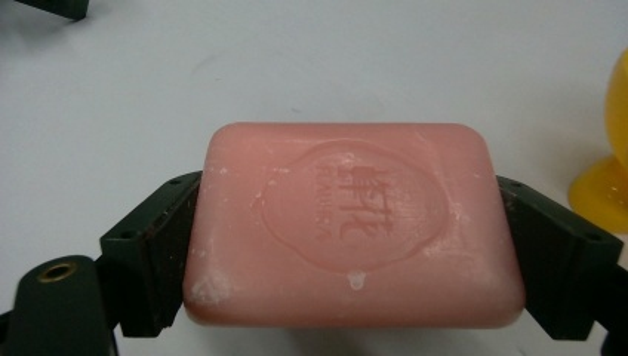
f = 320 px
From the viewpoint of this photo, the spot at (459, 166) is 8 cm away.
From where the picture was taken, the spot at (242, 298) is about 7 cm away.
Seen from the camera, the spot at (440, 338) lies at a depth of 12 cm.
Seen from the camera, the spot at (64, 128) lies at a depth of 17 cm.
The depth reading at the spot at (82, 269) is 6 cm.
